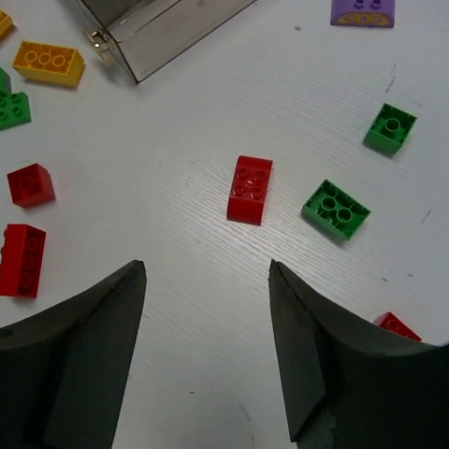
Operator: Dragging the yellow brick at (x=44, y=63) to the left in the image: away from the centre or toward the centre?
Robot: away from the centre
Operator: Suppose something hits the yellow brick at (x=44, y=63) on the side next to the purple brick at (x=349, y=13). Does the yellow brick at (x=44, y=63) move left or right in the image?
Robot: left
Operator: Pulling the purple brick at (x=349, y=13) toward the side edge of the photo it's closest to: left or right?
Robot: right
